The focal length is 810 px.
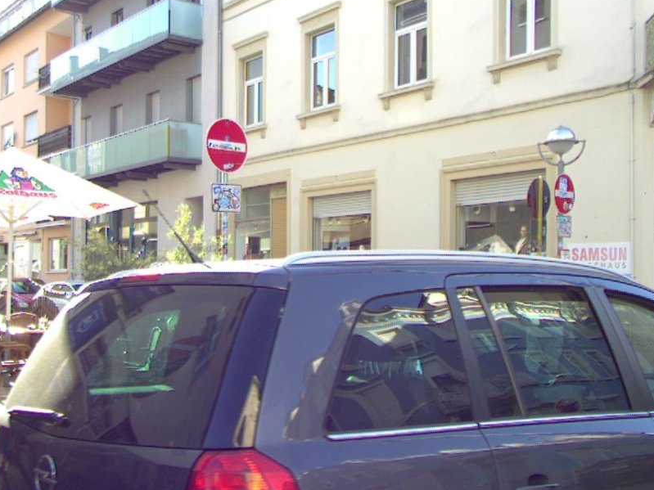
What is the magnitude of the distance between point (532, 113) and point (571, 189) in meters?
1.63

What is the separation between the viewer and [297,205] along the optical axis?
20.8 m

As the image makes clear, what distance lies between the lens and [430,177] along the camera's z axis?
1765 cm

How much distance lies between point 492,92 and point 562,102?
157cm

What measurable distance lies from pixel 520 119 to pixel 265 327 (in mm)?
14699

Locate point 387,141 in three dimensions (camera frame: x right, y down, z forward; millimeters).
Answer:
(1324, -2235, 18626)

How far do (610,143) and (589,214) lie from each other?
1.21 meters

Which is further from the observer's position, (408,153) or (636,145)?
(408,153)

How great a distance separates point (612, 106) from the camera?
583 inches

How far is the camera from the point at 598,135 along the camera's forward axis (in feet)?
49.3

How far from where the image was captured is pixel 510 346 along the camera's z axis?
2.72m

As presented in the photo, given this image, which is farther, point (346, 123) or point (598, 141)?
point (346, 123)

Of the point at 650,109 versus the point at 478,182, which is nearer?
the point at 650,109

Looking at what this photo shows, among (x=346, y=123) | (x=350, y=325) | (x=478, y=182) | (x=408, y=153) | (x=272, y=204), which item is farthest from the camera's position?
(x=272, y=204)

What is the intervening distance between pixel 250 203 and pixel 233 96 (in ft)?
9.99

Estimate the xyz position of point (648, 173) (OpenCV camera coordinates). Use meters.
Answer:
(5.28, -1.12, 14.51)

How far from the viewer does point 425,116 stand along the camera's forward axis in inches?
698

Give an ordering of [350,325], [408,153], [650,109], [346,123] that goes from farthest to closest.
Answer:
[346,123]
[408,153]
[650,109]
[350,325]

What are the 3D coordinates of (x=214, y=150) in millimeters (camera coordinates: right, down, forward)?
(-1233, -1004, 8902)

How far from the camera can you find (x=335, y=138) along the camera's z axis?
1974 centimetres

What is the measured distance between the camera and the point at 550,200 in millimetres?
12751

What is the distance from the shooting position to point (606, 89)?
49.0 ft

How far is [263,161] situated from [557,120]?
8.57m
